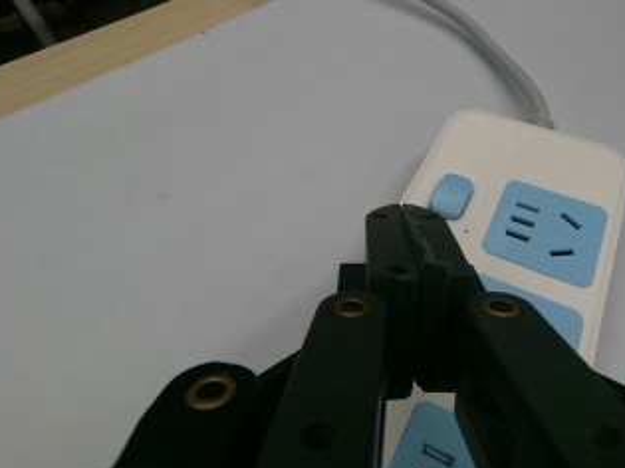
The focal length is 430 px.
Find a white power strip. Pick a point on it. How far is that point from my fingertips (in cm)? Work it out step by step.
Where the fingertips would meet: pixel (409, 245), depth ≈ 11.2 cm
White power strip: pixel (524, 183), depth ≈ 15.4 cm
Forward = object depth - fingertip depth = 15.4 - 11.2 = 4.2 cm
Right of the fingertips ≈ 4.5 cm
Down from the fingertips ≈ -2.2 cm
Total distance = √(forward² + right² + down²) = √(4.2² + 4.5² + (-2.2)²) = 6.5 cm
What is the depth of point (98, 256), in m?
0.18
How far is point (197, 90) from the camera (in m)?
0.23
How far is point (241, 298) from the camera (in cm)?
16.4
